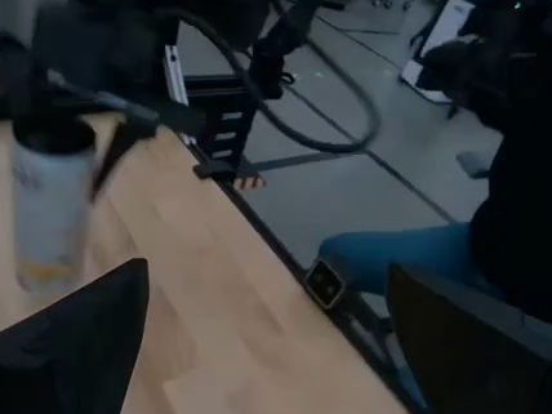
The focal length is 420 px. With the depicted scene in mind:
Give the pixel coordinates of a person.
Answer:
(405, 258)

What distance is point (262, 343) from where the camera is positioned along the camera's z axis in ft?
1.363

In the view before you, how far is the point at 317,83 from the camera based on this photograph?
10.892 ft

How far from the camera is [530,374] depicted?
0.220ft

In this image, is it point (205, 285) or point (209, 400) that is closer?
point (209, 400)

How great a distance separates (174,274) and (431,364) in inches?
15.11

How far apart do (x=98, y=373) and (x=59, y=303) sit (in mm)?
14

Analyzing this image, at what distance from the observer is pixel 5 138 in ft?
1.725

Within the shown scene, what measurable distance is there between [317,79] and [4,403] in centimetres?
350.0

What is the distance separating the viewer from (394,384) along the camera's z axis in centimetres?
42.9

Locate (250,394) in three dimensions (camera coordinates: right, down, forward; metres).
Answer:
(-0.023, 0.168, 0.372)

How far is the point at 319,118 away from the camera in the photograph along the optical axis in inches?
111.72

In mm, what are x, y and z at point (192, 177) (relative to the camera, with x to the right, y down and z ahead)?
(-119, -42, 586)

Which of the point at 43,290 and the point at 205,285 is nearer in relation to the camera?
the point at 43,290

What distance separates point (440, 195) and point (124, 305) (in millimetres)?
2625

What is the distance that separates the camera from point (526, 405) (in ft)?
0.224

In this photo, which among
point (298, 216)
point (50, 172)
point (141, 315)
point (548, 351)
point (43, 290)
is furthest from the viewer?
point (298, 216)

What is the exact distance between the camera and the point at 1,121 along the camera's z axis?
0.548 metres
